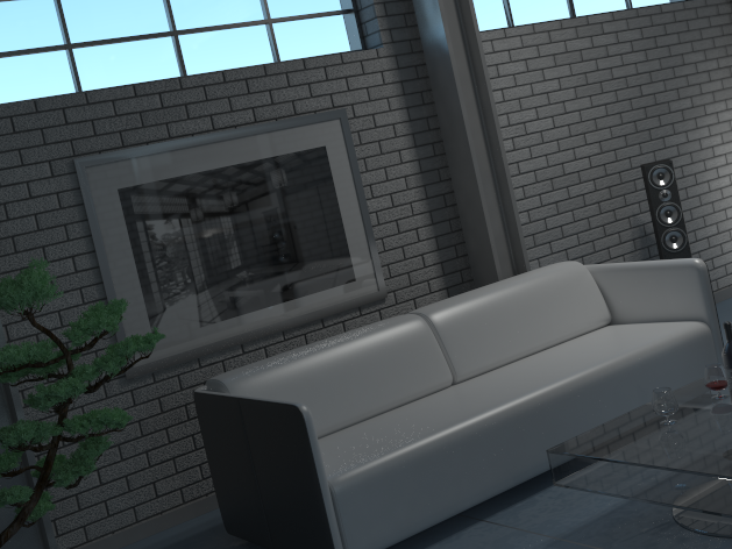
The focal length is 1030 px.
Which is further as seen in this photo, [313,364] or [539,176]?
[539,176]

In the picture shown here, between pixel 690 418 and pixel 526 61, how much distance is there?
3009 millimetres

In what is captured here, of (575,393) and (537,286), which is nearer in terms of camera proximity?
(575,393)

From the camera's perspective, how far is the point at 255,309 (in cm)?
498

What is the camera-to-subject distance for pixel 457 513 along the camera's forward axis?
154 inches

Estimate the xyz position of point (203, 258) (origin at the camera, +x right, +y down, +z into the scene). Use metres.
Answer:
(-0.77, -0.07, 4.83)

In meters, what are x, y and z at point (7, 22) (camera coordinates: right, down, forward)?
(-1.61, -1.13, 4.56)

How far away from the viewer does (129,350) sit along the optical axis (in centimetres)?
323

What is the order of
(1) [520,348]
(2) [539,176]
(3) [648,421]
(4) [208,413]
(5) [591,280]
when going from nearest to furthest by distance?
(3) [648,421] < (4) [208,413] < (1) [520,348] < (5) [591,280] < (2) [539,176]

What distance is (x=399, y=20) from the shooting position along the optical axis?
557 cm

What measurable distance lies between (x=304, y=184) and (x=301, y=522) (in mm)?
1987

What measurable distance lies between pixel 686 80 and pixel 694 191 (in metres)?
0.74

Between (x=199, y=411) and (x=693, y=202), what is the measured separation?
404cm

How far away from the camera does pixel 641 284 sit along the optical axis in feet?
16.5

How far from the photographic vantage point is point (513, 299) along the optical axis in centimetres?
493

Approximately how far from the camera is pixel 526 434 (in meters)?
4.09

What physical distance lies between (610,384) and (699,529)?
1.00 meters

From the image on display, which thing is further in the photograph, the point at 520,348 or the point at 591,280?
the point at 591,280

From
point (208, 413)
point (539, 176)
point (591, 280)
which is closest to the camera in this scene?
point (208, 413)

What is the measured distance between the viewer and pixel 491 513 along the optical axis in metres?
4.01

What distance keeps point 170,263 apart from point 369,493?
163 cm

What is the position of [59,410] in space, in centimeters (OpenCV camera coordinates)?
(-96, 43, 323)

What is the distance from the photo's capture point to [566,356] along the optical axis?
4.66m
